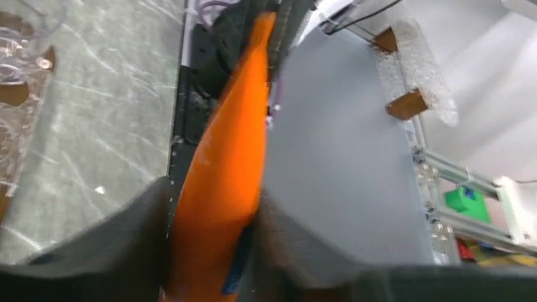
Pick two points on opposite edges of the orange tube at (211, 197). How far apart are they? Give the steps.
Actual size ≈ 2.2 cm
Opposite edges: (181, 191), (256, 206)
Apparent size = √((256 - 181)² + (206 - 191)²) = 76 px
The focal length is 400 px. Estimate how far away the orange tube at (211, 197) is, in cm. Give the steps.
Distance = focal length · actual size / apparent size = 400 · 2.2 / 76 = 11.6 cm
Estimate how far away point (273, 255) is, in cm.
8.1
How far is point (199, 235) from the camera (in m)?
0.114
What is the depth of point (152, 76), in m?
0.510
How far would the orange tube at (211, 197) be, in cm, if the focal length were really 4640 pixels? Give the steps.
Distance = focal length · actual size / apparent size = 4640 · 2.2 / 76 = 134.3 cm
